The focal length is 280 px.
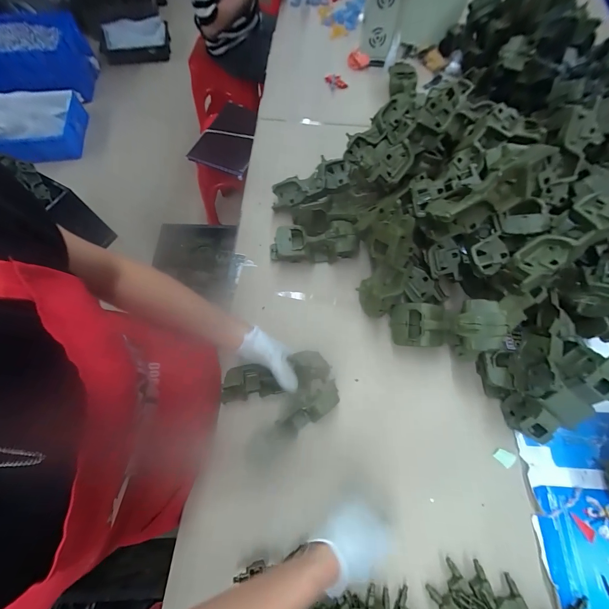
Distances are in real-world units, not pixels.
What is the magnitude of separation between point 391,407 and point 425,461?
108 millimetres

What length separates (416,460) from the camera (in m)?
0.523

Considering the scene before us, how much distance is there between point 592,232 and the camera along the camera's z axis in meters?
0.406

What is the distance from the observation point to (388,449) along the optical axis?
1.772 feet

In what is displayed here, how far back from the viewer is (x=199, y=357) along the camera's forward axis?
1.411 ft

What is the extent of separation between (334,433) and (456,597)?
0.278m

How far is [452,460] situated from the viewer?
0.508 meters

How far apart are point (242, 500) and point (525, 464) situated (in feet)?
1.645

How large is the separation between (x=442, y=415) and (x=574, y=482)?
0.731 ft

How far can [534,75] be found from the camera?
68.9 cm

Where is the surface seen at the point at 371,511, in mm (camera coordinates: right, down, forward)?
(119, 368, 499)

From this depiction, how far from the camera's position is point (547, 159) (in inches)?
15.20

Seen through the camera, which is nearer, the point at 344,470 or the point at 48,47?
the point at 344,470

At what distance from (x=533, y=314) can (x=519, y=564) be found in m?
0.389

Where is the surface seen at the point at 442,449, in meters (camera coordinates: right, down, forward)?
(0.255, 0.270, 0.520)

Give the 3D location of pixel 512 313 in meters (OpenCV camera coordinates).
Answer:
(0.356, 0.016, 0.480)

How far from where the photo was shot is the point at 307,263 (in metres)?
0.619

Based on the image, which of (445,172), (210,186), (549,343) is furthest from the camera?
(210,186)

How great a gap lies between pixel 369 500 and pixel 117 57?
2.885m

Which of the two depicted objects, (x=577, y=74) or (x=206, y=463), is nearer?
(x=206, y=463)

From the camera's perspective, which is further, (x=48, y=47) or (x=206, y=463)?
(x=48, y=47)

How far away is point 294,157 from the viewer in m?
1.009

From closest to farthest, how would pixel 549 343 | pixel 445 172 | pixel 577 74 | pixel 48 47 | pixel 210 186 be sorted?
1. pixel 549 343
2. pixel 445 172
3. pixel 577 74
4. pixel 210 186
5. pixel 48 47
